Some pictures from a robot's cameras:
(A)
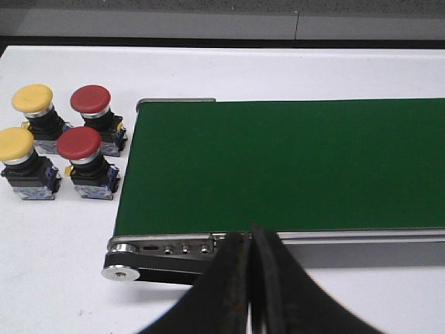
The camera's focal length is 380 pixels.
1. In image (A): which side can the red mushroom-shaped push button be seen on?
left
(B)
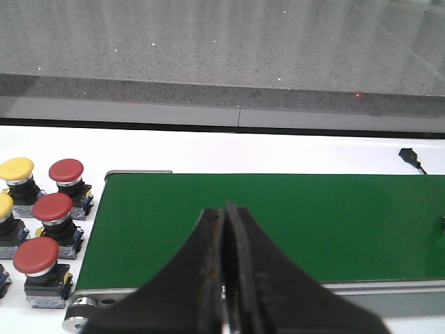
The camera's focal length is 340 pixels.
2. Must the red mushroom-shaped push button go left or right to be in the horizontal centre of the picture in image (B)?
right
